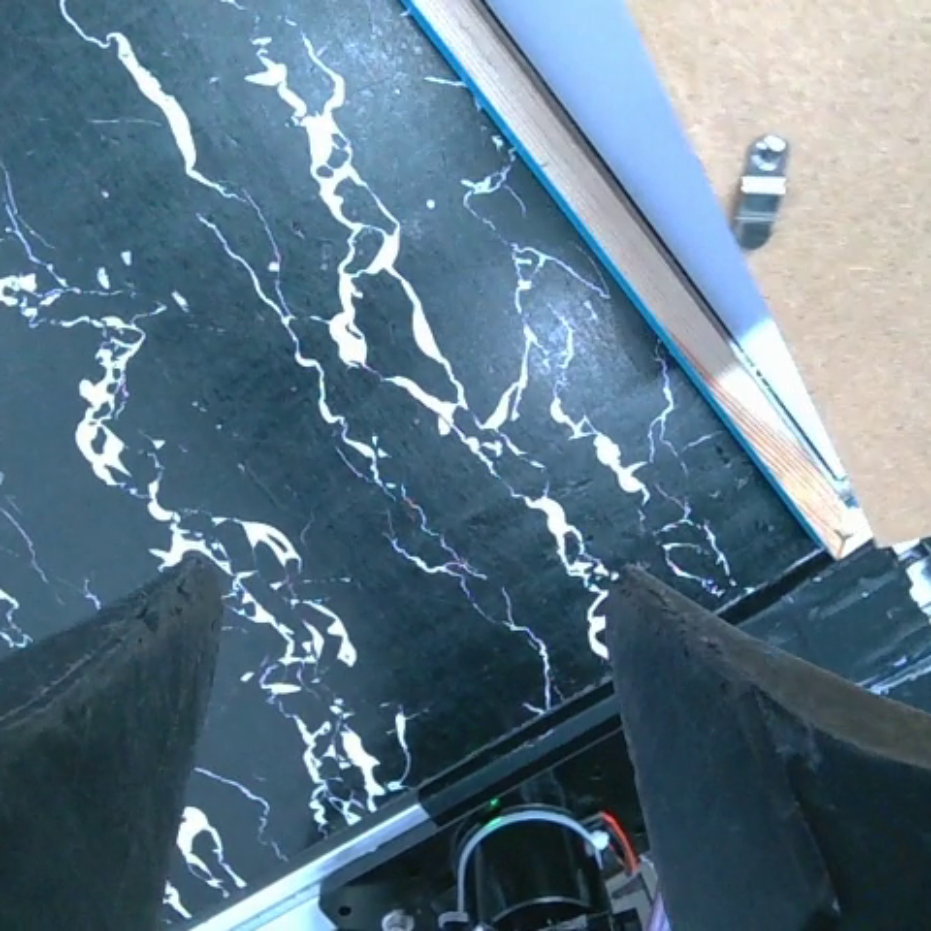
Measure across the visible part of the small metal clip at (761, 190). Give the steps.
Physical size ≈ 2.3 cm
Edge pixels: (750, 248), (773, 134)
Size in the image = √((773 − 750)² + (248 − 134)²) = 116 px
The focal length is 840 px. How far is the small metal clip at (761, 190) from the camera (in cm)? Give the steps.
Distance from the camera = focal length × physical size / size in the image = 840 × 2.3 / 116 = 16.7 cm
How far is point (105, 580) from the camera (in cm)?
34.5
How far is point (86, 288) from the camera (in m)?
0.307
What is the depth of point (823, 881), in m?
0.070
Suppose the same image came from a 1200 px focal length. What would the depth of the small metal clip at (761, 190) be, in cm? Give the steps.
Distance from the camera = focal length × physical size / size in the image = 1200 × 2.3 / 116 = 23.8 cm
